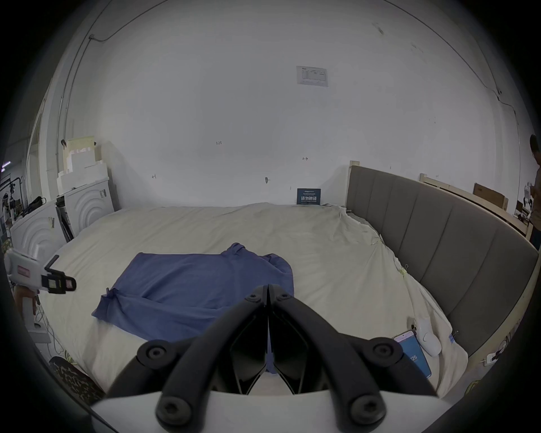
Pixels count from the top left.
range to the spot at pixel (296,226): 31 inches
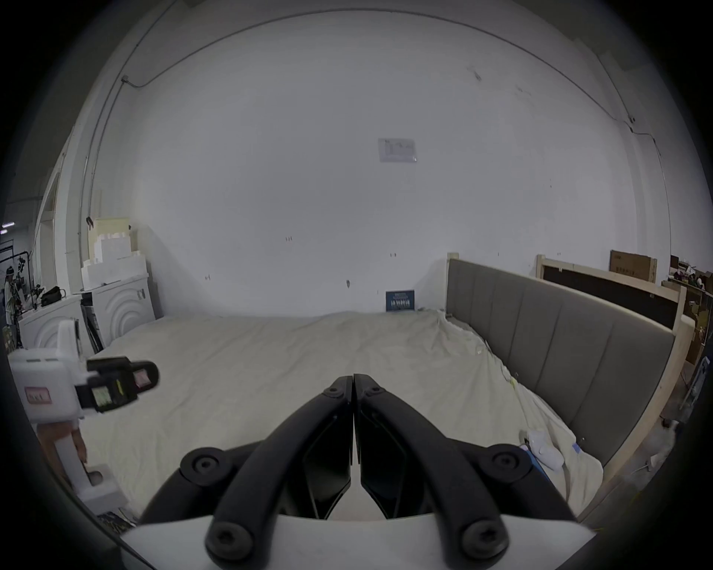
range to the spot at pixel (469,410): 17 inches
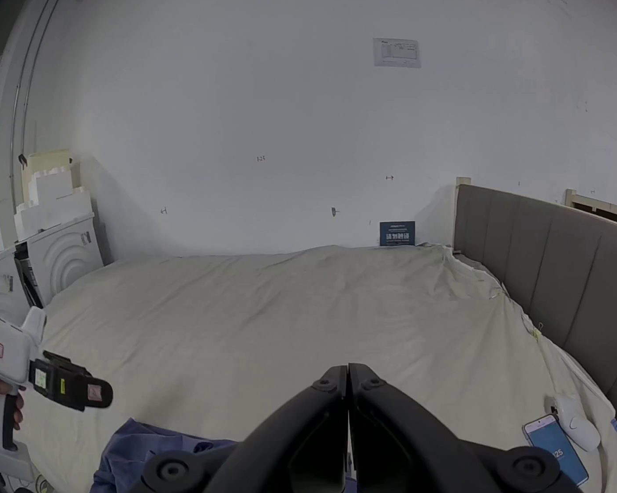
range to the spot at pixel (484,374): 14 inches
